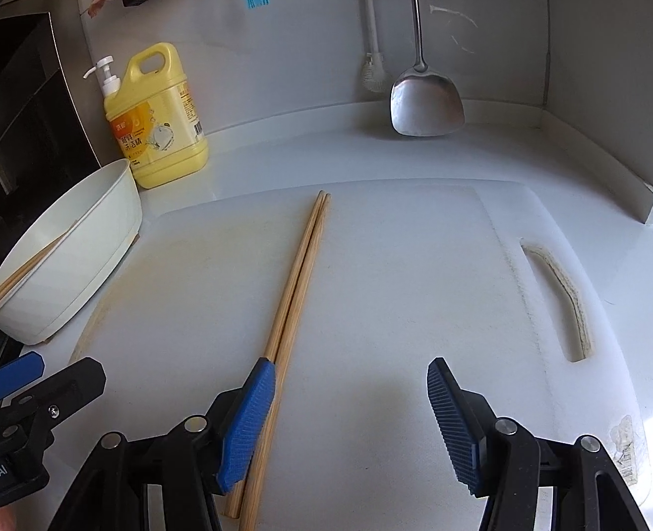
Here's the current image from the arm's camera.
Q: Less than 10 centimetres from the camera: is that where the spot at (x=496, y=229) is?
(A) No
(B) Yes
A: (A) No
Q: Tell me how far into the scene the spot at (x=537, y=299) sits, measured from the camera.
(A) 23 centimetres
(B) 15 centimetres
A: (B) 15 centimetres
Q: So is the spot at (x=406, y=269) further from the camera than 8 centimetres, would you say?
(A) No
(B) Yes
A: (B) Yes
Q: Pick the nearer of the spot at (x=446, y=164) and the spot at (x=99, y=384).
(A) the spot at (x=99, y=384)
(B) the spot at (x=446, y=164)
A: (A) the spot at (x=99, y=384)
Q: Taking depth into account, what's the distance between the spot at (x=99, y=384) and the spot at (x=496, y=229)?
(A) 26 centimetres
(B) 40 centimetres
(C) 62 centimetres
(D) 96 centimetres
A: (A) 26 centimetres
